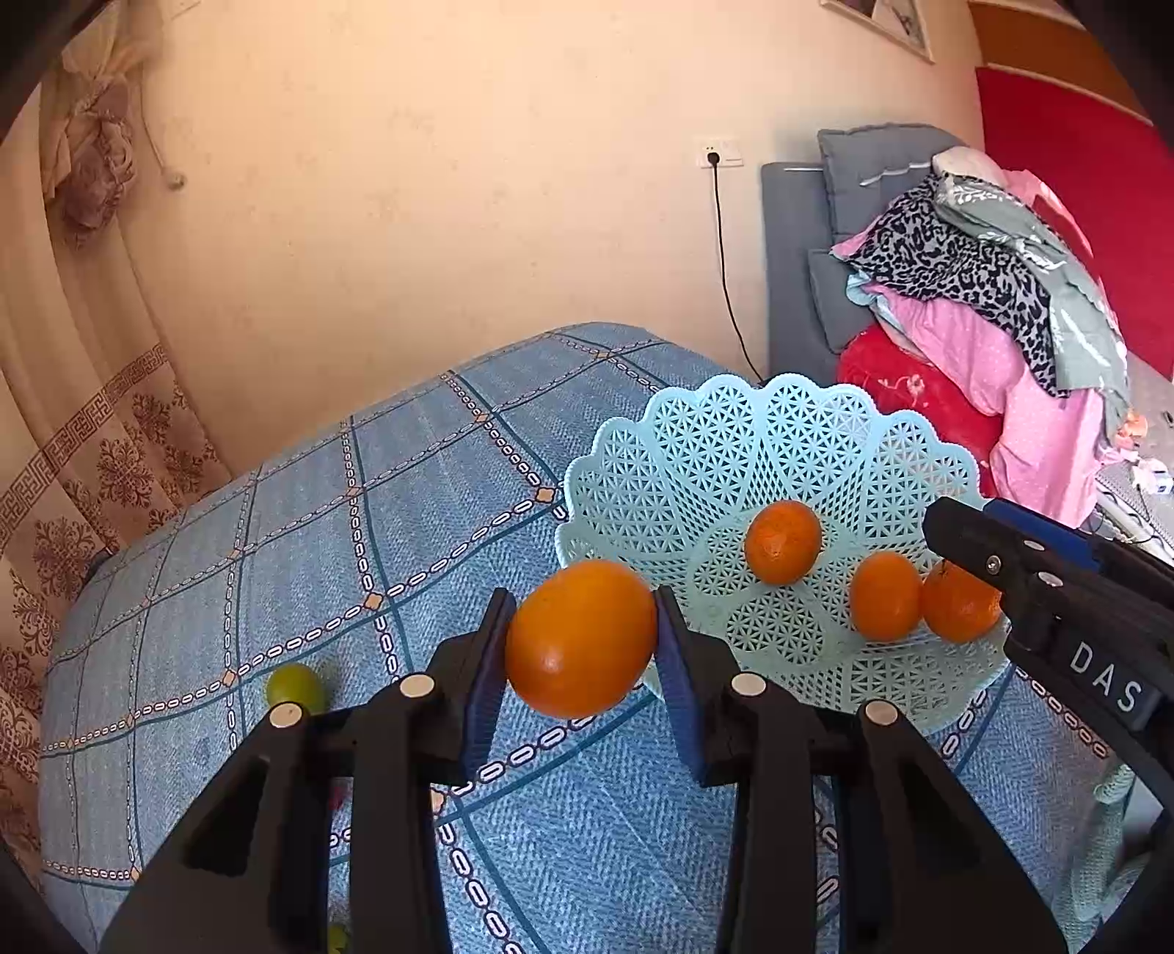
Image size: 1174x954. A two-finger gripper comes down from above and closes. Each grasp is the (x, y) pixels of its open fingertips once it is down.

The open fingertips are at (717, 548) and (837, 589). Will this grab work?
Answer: Yes

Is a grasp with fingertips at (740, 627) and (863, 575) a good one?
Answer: No

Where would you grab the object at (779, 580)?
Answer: [[723, 550], [834, 575]]

